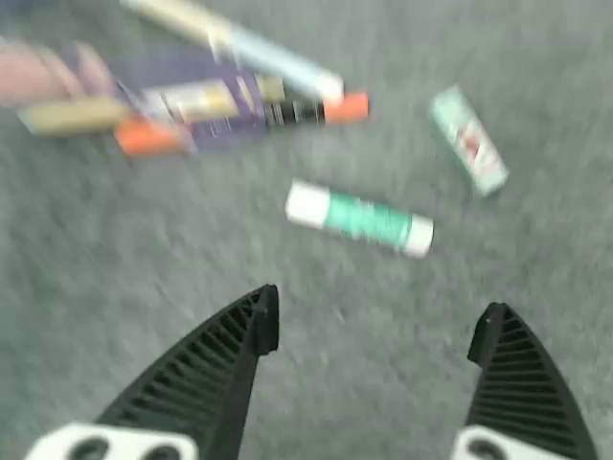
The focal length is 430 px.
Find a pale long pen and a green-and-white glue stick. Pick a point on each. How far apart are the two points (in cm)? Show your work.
Pale long pen: pixel (240, 43), depth ~ 24.2 cm
Green-and-white glue stick: pixel (359, 218), depth ~ 23.5 cm
Gap in the image plane ~ 11.8 cm
Depth gap = 24.2 - 23.5 = 0.7 cm
Total distance = sqrt(gap in the image plane**2 + depth gap**2) = sqrt(11.8**2 + 0.7**2) = 11.8 cm
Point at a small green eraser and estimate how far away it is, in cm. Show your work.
Position in the image: (469, 141)
Opposite edges: (453, 150), (484, 131)
Size in pixels = sqrt((484 - 453)**2 + (150 - 131)**2) = 36 px
True size ~ 2.0 cm
Depth = focal length * true size / size in pixels = 430 * 2.0 / 36 = 23.9 cm
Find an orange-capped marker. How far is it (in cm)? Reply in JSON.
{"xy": [297, 113], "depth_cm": 24.6}
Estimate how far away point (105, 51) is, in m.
0.247
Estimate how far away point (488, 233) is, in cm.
25.4
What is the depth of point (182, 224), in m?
0.246
